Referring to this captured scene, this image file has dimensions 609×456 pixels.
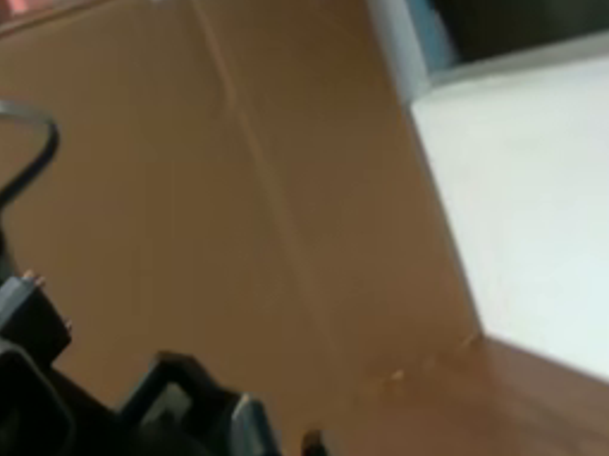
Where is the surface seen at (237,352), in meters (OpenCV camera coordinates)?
(-0.086, 0.163, 1.015)

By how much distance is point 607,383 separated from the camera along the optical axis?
2.814 feet

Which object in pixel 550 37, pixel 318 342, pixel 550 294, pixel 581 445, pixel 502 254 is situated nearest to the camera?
pixel 581 445

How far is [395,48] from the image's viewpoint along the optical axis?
1051 millimetres

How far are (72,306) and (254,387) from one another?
0.834ft

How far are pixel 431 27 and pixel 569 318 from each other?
1.413ft

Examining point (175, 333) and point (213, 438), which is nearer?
point (213, 438)

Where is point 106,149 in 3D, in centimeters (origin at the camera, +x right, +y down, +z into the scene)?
(-23.5, -9.3, 95.2)

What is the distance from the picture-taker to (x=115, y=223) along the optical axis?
3.150ft

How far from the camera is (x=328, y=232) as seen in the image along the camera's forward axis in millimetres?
1040

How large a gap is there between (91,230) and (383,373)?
43.7 cm

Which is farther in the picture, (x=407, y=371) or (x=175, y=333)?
(x=407, y=371)

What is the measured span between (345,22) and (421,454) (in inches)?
21.90

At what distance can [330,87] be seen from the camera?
102.9 centimetres

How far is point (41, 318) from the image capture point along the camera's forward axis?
18.3 cm

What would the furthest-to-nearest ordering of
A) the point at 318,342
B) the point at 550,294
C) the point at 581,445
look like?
the point at 318,342
the point at 550,294
the point at 581,445

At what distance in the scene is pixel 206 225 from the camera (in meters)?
0.993

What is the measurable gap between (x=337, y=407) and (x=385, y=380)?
0.256 feet

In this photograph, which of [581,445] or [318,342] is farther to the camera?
[318,342]

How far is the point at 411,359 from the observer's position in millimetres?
1090

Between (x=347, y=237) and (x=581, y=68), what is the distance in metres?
0.421

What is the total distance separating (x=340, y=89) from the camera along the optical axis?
1.034 m

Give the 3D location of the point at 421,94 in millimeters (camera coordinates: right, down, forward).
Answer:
(158, -178, 1044)
